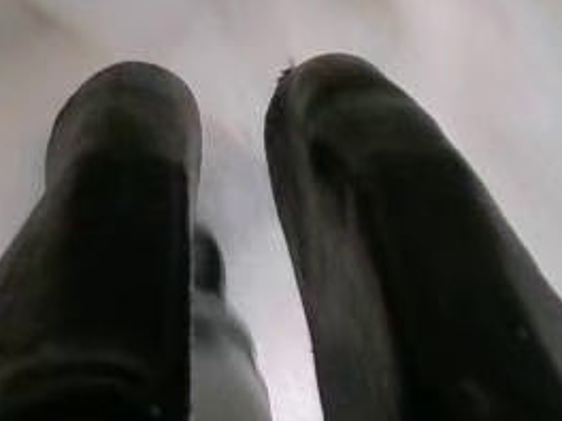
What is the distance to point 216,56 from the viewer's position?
2.000 ft

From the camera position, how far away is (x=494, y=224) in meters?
0.09

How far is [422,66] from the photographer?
626 mm

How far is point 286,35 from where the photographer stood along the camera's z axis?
61.3cm
